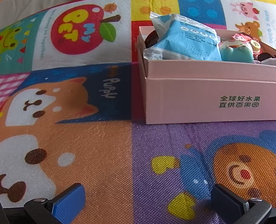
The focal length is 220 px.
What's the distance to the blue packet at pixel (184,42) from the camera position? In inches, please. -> approximately 7.8 inches
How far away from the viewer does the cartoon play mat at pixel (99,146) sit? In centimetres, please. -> approximately 20.0 centimetres
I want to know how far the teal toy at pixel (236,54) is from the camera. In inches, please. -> approximately 8.5 inches
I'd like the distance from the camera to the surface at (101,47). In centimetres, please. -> approximately 40.6 centimetres
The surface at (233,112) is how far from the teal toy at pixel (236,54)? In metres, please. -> approximately 0.064 metres
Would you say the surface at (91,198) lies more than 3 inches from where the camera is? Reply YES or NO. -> YES
